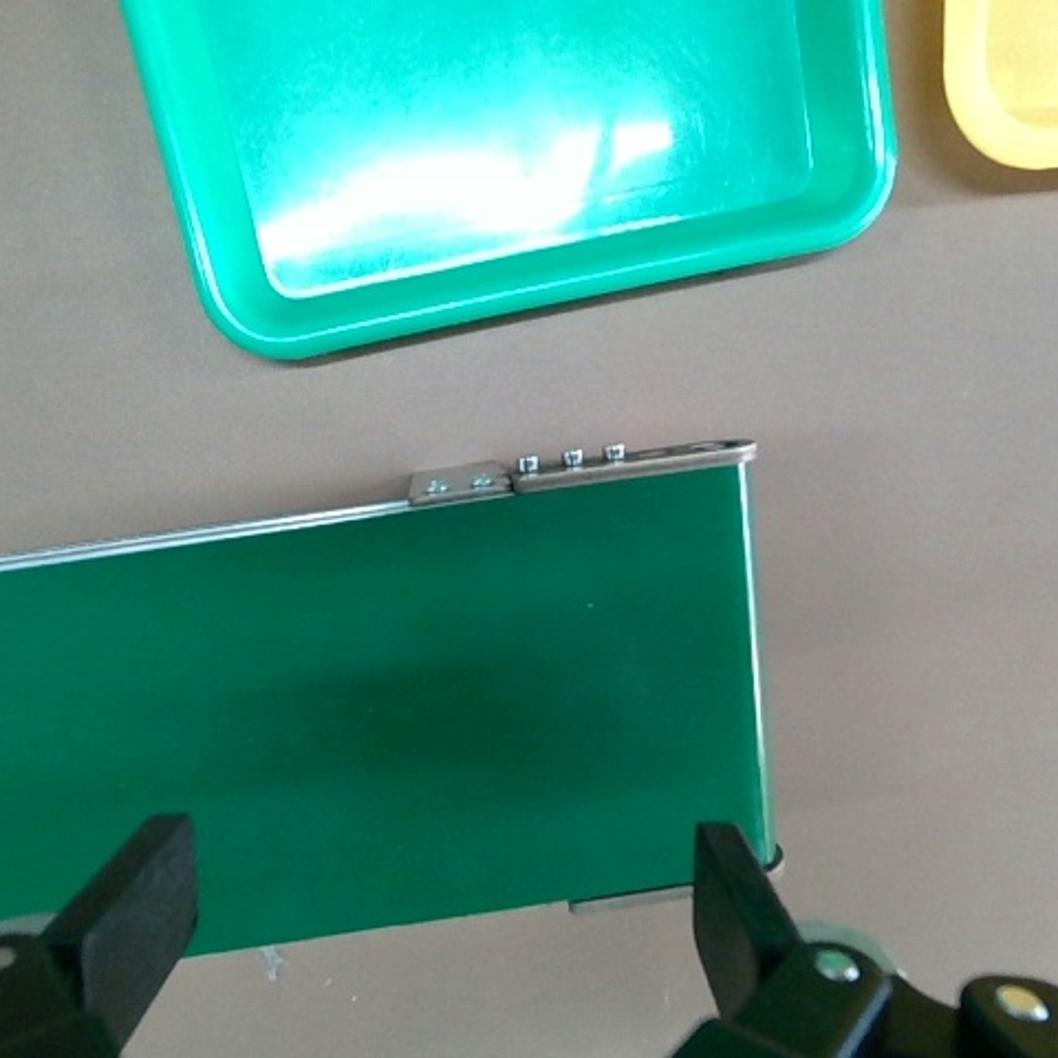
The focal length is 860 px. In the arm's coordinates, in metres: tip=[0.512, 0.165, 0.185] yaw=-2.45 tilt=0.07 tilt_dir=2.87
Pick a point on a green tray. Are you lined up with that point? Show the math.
Green tray: at (389, 166)
Spot straight below the gripper: (458, 649)
Gap right in the picture: about -0.022 m
Gap up in the picture: about 0.166 m
Picture right, in the arm's axes = (cos(yaw), sin(yaw)) = (cos(-2.45), sin(-2.45)) = (-0.770, -0.638)
Picture up, in the arm's axes = (-sin(yaw), cos(yaw)) = (0.638, -0.770)
Move = gap right * picture right + gap up * picture up = -0.022 * (-0.770, -0.638) + 0.166 * (0.638, -0.770) = (0.123, -0.114) m
Target = tip + move = (0.512, 0.165) + (0.123, -0.114) = (0.635, 0.051) m
Length of the move = sqrt(0.123^2 + (-0.114)^2) = 0.168 m
Lined up (within 0.02 m)? 0.168 >= 0.02, so no
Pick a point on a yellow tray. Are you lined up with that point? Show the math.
Yellow tray: at (1056, 82)
Spot straight below the gripper: (458, 649)
Gap right in the picture: about 0.231 m
Gap up in the picture: about 0.197 m
Picture right, in the arm's axes = (cos(yaw), sin(yaw)) = (cos(-2.45), sin(-2.45)) = (-0.770, -0.638)
Picture up, in the arm's axes = (-sin(yaw), cos(yaw)) = (0.638, -0.770)
Move = gap right * picture right + gap up * picture up = 0.231 * (-0.770, -0.638) + 0.197 * (0.638, -0.770) = (-0.052, -0.299) m
Target = tip + move = (0.512, 0.165) + (-0.052, -0.299) = (0.460, -0.134) m
Length of the move = sqrt((-0.052)^2 + (-0.299)^2) = 0.303 m
Lined up (within 0.02 m)? 0.303 >= 0.02, so no
